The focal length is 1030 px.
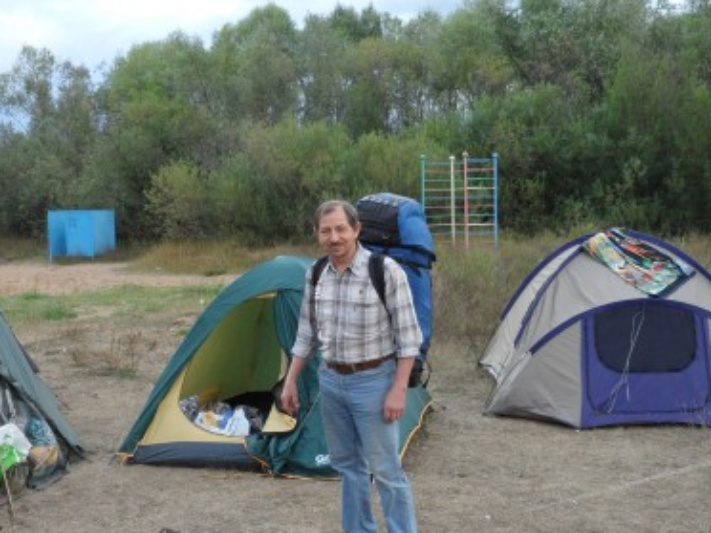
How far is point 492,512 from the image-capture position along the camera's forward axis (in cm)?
597

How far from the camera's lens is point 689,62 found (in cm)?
2428

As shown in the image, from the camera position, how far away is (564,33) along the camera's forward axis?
92.7ft

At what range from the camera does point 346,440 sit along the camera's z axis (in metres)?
4.84

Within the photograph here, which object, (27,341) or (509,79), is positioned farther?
(509,79)

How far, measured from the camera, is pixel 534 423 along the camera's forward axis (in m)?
8.03

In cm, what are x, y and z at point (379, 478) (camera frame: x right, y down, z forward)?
(11, 100, 477)

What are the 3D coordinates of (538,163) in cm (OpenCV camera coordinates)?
(428, -241, 2405)

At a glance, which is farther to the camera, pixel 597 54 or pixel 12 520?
pixel 597 54

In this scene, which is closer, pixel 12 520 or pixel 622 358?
pixel 12 520

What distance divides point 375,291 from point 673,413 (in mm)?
4115

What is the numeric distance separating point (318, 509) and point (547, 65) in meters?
24.1

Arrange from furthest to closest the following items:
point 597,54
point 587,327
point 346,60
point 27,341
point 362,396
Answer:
point 346,60
point 597,54
point 27,341
point 587,327
point 362,396

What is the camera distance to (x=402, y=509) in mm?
4840

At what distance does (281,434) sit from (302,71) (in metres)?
27.2

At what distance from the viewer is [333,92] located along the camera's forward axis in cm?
3281

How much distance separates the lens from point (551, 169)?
24.0 m

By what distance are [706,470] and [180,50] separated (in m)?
33.1

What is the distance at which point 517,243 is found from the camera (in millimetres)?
17600

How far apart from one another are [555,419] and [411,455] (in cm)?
139

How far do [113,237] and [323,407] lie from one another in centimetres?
2412

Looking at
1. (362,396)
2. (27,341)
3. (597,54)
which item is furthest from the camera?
(597,54)

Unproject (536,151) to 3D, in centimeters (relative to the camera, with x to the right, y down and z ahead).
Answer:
(420, -266, 2386)
